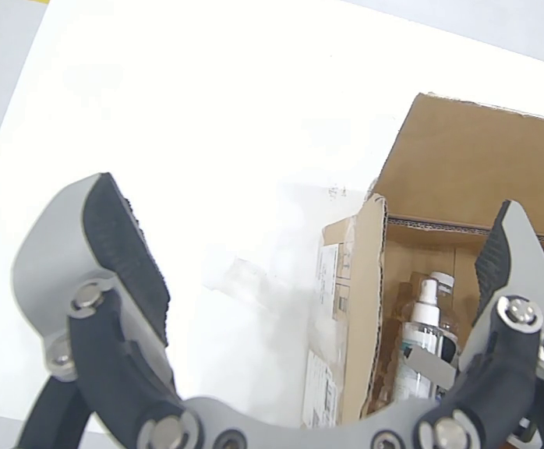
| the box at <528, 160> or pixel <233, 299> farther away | Pixel <233, 299> |
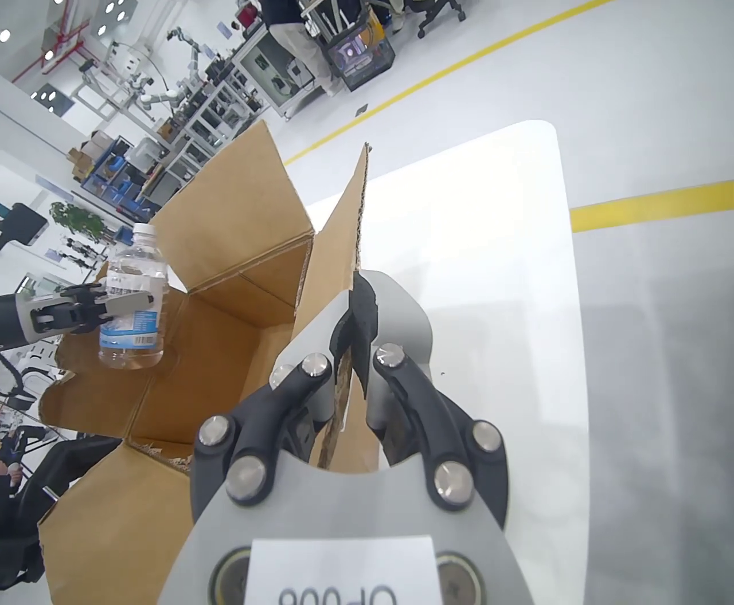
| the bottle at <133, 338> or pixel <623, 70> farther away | Pixel <623, 70> |
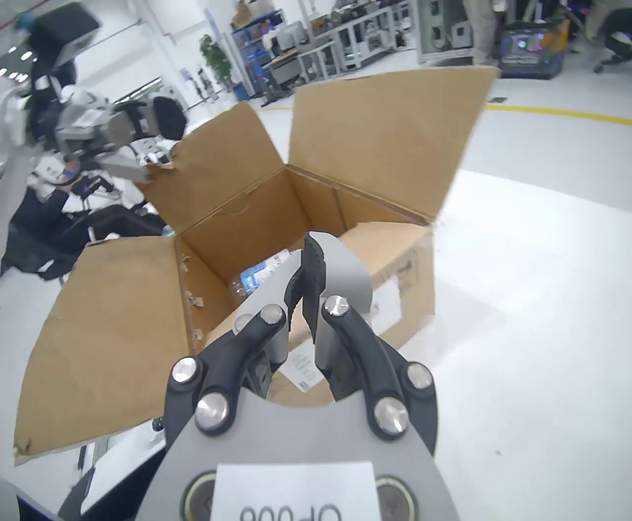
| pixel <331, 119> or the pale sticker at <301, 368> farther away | Pixel <331, 119> |
